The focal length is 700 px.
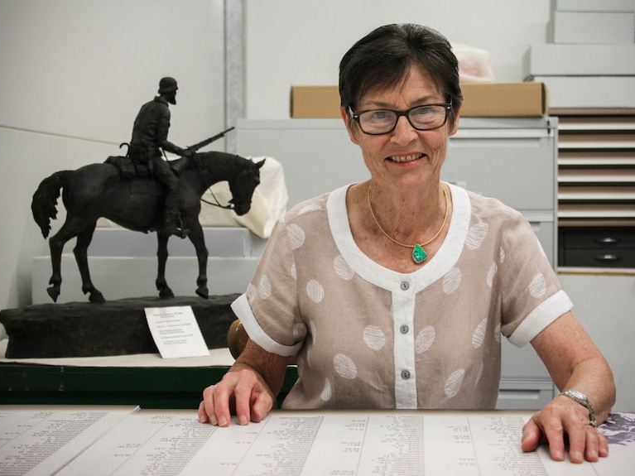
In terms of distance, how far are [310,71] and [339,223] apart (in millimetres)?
2776

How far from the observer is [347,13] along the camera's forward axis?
384cm

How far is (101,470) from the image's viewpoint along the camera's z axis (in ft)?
2.77

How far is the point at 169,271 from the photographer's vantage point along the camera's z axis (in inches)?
81.9

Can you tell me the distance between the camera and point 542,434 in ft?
2.94

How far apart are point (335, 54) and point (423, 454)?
10.8ft

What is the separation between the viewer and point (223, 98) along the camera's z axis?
3808 mm

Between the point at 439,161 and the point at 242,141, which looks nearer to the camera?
the point at 439,161

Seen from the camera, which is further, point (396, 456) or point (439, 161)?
point (439, 161)

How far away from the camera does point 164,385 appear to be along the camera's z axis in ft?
5.35

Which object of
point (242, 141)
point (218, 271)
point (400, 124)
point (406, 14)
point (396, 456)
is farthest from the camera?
point (406, 14)

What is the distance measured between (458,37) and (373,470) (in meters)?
3.37

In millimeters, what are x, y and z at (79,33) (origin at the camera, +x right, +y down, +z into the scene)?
(-740, -634, 2179)

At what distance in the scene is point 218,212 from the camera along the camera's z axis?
87.6 inches

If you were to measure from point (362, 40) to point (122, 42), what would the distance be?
1.49 metres

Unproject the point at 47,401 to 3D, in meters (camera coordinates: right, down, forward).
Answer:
(-0.64, 0.39, 1.67)

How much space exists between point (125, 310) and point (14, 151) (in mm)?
559

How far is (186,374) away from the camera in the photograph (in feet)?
5.35

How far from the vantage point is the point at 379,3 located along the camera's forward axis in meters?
3.82

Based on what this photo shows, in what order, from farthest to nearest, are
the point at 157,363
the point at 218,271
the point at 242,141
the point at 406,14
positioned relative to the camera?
the point at 406,14 > the point at 242,141 > the point at 218,271 > the point at 157,363

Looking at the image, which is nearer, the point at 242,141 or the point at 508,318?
the point at 508,318

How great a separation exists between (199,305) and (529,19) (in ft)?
9.07

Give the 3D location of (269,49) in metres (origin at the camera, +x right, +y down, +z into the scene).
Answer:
(-0.27, -1.05, 3.90)
